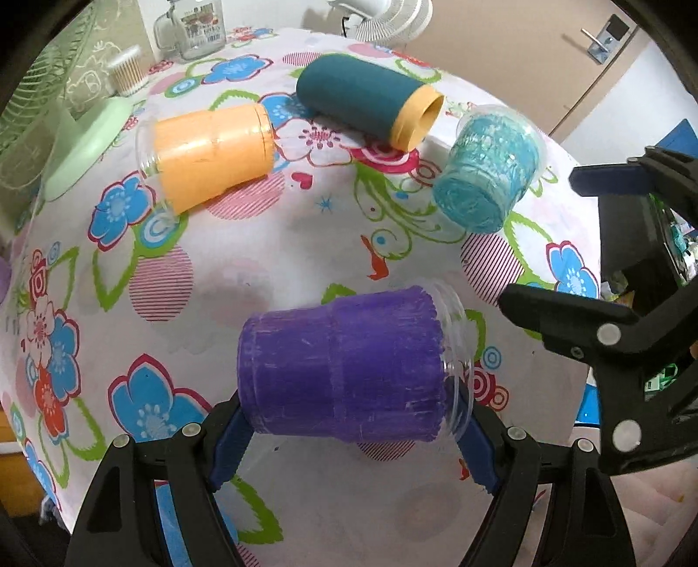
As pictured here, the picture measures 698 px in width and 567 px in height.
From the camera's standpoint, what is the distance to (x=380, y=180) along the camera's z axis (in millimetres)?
180

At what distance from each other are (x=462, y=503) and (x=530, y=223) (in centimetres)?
23.1

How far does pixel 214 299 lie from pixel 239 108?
12.1 centimetres

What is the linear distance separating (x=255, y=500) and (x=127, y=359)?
0.404 ft

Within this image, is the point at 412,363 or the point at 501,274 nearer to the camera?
the point at 412,363

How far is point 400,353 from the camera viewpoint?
8.3cm

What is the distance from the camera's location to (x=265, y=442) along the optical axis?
13.2cm

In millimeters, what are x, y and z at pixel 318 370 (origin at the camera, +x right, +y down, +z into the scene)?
(-11, 22, 84)

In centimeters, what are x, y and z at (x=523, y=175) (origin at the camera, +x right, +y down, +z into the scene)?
(11.2, -8.4, 13.4)

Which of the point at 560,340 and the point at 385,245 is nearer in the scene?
the point at 560,340

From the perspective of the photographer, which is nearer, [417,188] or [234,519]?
[234,519]

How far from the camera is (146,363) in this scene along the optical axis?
13.1 cm

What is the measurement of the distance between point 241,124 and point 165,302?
0.389ft

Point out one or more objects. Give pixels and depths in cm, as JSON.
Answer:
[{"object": "purple cup", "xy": [349, 366], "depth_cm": 8.4}, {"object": "floral tablecloth", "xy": [279, 244], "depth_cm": 16.0}, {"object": "orange cup", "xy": [209, 152], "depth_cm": 11.6}]

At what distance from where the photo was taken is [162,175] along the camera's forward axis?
104 millimetres

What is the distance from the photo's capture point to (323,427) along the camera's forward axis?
0.287 ft

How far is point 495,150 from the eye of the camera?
0.423 ft

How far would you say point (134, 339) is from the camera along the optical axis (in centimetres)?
13.3
